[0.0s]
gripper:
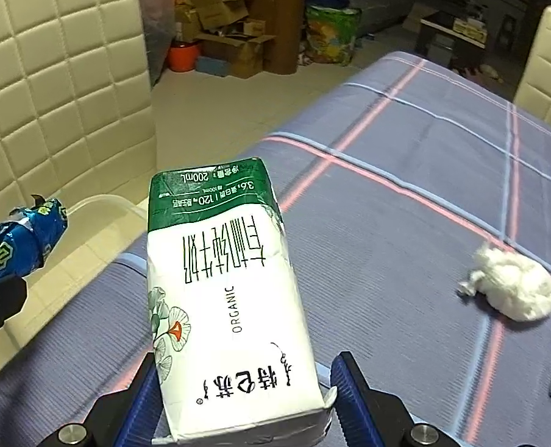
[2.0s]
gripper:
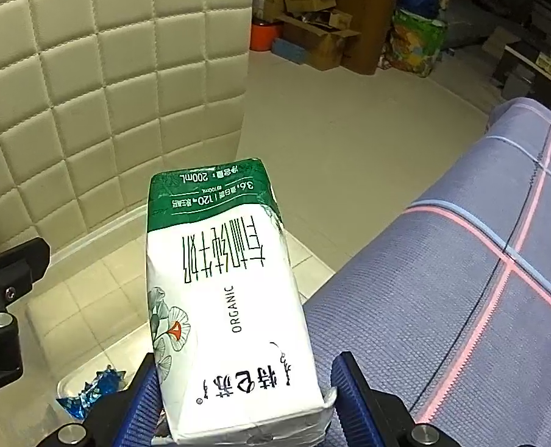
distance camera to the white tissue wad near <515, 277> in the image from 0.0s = 192 mm
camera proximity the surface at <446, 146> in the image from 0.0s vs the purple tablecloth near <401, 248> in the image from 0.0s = the purple tablecloth near <401, 248> in the image from 0.0s
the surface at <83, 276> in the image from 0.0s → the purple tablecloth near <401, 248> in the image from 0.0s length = 505 mm
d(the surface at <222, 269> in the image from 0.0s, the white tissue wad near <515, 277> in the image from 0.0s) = 180 mm
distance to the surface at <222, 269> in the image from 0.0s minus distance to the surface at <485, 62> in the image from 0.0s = -3220 mm
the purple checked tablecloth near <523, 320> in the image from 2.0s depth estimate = 170 mm
